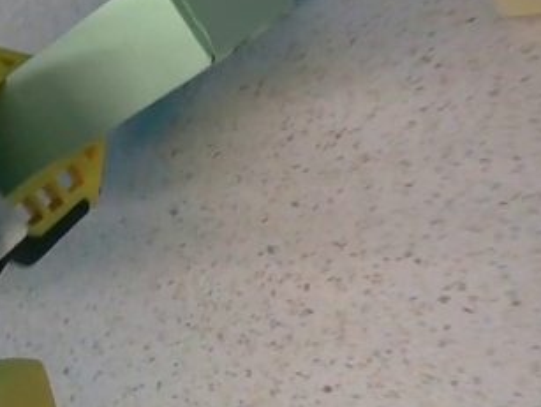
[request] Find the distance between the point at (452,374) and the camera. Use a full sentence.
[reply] The range from the camera to the point at (452,374) is 0.292 m.
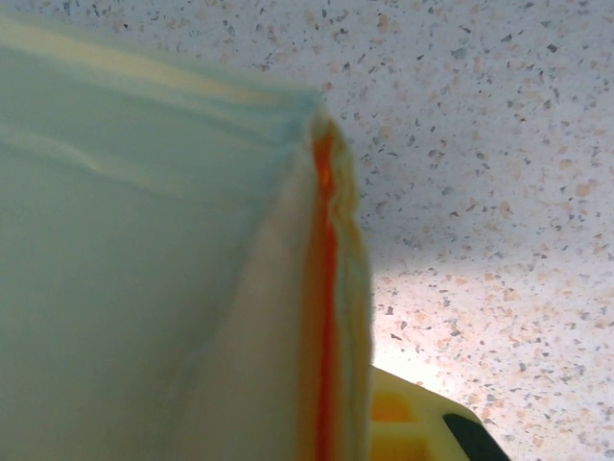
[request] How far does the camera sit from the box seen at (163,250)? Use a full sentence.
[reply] The estimated depth of the box seen at (163,250) from the camera is 0.126 m.
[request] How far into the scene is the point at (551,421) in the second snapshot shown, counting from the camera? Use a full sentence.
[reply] The camera depth at the point at (551,421) in the second snapshot shown is 0.134 m.
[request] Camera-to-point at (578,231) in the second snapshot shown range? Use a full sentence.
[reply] The distance between the lens and the point at (578,231) in the second snapshot shown is 0.122 m.
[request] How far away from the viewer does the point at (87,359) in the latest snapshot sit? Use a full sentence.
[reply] The z-distance from the camera to the point at (87,359) in the latest snapshot is 0.118 m.
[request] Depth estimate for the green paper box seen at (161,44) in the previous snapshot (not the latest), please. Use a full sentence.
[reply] In camera coordinates, the green paper box seen at (161,44) in the previous snapshot (not the latest) has a depth of 0.268 m.
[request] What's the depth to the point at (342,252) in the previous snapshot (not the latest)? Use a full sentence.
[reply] The picture puts the point at (342,252) in the previous snapshot (not the latest) at a depth of 0.333 m.
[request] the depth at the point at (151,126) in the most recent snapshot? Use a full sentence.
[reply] The distance from the camera to the point at (151,126) in the most recent snapshot is 0.128 m.
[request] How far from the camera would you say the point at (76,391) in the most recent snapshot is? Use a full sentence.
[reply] From where the picture was taken, the point at (76,391) in the most recent snapshot is about 0.115 m away.
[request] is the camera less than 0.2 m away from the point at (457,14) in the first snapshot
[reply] no
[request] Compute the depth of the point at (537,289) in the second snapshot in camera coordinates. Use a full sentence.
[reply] The camera sees the point at (537,289) in the second snapshot at a depth of 0.127 m.
